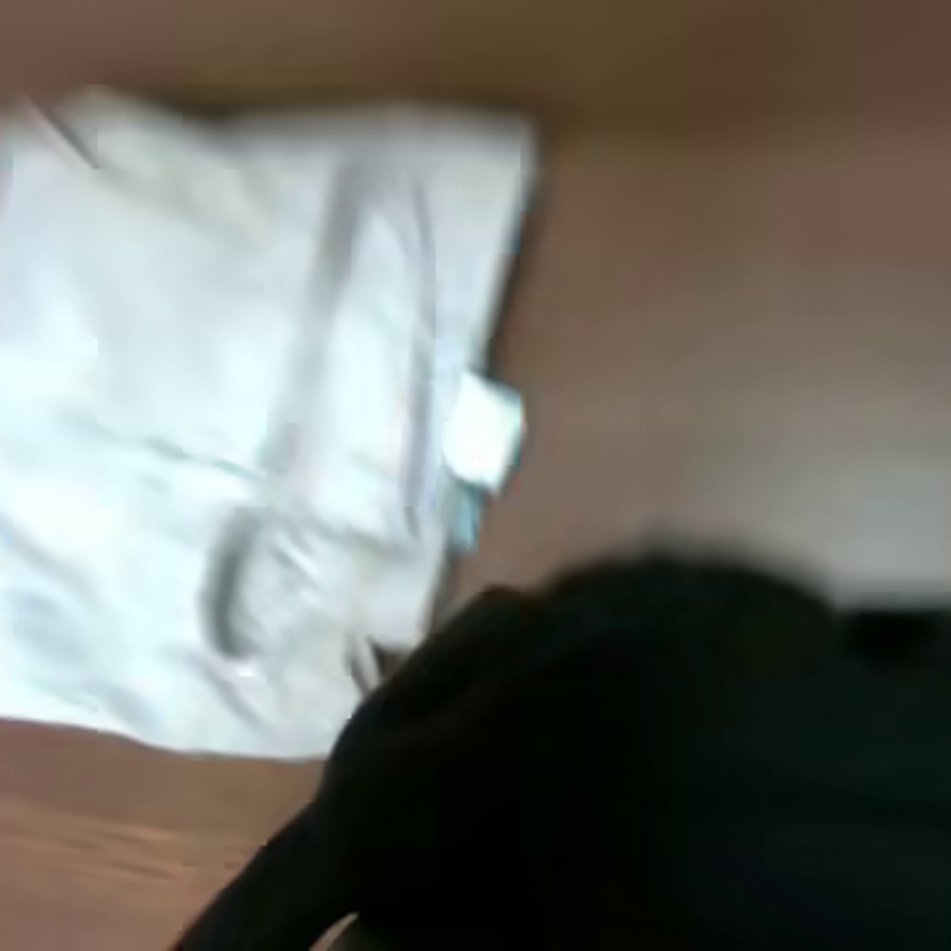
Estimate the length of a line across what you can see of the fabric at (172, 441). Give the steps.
True span ≈ 28.8 cm
Endpoints: (106, 729), (248, 119)
Span in pixels = √((248 - 106)² + (729 - 119)²) = 626 px
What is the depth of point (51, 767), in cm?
44.5
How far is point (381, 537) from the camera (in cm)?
35.1
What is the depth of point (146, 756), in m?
0.438
